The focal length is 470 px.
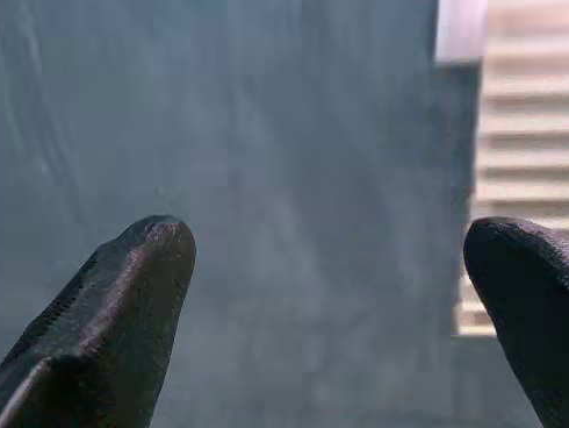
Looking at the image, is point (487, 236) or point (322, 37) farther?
point (322, 37)

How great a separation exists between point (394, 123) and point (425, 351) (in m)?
0.260

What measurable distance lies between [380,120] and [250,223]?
16.5 cm

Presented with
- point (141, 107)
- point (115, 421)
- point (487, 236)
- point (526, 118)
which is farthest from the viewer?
point (141, 107)

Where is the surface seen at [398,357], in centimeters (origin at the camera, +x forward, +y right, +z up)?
(52.4, 12.7, -15.9)

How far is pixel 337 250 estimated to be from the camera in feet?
1.549

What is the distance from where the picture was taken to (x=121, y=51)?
0.418 metres

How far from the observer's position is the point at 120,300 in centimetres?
7.0

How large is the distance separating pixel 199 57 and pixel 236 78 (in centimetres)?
3.6

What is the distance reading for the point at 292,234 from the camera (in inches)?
18.62

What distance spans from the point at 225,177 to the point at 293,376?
10.28 inches

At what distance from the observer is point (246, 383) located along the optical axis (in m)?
0.585

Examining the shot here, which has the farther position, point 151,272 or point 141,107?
point 141,107

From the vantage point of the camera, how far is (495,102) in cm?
36.2

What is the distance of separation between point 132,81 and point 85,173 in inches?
4.54

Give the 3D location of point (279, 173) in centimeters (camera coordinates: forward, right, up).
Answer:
(44.5, -0.5, 3.8)

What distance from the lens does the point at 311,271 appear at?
0.490 metres

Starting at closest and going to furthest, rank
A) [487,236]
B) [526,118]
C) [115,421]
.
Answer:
[115,421]
[487,236]
[526,118]

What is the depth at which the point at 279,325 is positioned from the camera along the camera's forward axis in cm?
53.3

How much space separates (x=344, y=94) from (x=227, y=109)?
4.19 inches

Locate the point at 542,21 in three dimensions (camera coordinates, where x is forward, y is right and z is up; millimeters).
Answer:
(331, 188, 140)

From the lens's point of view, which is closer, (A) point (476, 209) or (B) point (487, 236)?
(B) point (487, 236)

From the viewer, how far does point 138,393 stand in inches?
3.03
